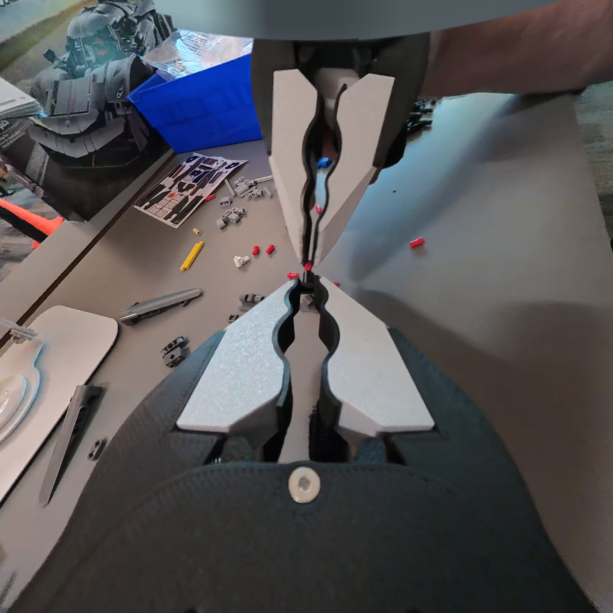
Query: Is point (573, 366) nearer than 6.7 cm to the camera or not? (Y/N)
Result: N
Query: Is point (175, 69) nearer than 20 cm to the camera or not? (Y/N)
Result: N
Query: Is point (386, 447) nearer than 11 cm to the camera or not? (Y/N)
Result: Y
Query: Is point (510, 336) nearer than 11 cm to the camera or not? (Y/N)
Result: N
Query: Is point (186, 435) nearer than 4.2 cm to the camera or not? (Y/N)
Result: N
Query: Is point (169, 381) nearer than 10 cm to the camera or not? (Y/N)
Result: Y
